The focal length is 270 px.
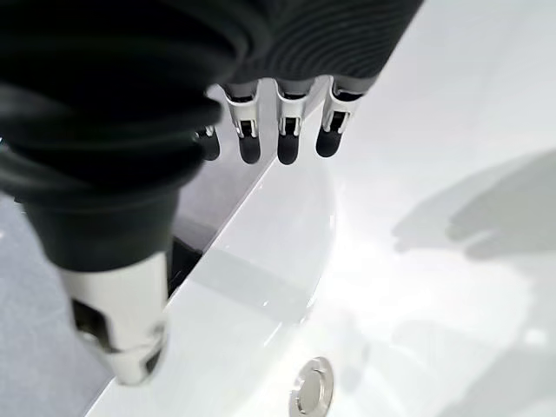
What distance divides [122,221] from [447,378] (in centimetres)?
19.7

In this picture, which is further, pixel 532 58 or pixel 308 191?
pixel 308 191

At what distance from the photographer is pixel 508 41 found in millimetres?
146

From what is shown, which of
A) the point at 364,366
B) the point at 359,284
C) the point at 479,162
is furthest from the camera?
the point at 359,284

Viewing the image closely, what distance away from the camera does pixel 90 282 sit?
6.2 cm

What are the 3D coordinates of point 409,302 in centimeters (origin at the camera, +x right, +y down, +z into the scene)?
(11.1, 6.2, 21.1)

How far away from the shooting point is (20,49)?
1.65 inches

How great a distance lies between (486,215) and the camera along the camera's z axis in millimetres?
159

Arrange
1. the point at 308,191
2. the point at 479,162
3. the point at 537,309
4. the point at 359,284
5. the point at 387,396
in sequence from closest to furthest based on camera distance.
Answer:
the point at 537,309, the point at 479,162, the point at 387,396, the point at 359,284, the point at 308,191

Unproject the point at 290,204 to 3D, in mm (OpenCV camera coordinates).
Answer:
(32, -21, 344)

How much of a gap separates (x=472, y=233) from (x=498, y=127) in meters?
0.06

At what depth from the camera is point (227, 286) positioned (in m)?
0.33

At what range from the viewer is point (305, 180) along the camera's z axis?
34.6 centimetres

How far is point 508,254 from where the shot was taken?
0.493 feet

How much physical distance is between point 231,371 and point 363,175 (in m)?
0.26

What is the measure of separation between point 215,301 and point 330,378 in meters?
0.15

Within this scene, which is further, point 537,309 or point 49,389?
point 49,389

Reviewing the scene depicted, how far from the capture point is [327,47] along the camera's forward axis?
6.8 centimetres

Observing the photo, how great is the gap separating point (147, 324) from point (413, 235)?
20.1cm

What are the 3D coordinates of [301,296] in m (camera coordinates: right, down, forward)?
(0.044, 0.091, 0.331)

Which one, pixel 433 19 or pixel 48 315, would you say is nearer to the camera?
pixel 433 19

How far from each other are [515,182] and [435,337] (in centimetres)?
10.5

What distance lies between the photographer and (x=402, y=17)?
0.216ft
